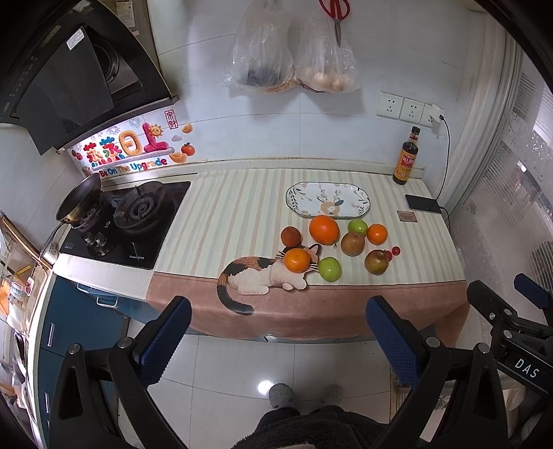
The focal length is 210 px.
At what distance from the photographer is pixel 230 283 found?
527 mm

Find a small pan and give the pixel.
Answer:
[78,198]

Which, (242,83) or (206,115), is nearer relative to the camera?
(242,83)

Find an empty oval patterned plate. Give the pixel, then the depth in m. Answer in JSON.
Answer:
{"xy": [327, 205], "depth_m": 0.664}

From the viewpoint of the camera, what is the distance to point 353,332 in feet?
1.752

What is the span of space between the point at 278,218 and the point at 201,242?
0.247 metres

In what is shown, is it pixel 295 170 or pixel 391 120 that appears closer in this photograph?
pixel 391 120

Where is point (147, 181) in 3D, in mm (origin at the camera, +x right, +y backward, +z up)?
(-617, -840, 252)

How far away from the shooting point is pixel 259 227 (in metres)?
0.632

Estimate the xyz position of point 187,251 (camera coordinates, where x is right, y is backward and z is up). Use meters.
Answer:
(-0.269, -0.593, -0.050)

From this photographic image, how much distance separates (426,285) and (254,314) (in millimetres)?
476

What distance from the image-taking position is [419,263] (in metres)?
0.522

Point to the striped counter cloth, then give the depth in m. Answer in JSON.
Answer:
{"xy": [241, 214], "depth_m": 0.667}

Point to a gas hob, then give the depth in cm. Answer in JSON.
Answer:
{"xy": [124, 221], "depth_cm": 65.0}

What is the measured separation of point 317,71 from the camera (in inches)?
16.34

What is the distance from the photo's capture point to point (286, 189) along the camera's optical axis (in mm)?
729

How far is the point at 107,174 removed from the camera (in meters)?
0.827

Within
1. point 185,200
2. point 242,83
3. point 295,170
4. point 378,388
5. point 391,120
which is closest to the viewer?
point 242,83

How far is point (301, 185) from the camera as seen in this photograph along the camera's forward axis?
0.704 metres

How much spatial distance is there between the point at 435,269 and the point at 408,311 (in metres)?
0.176

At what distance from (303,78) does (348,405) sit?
4.832ft
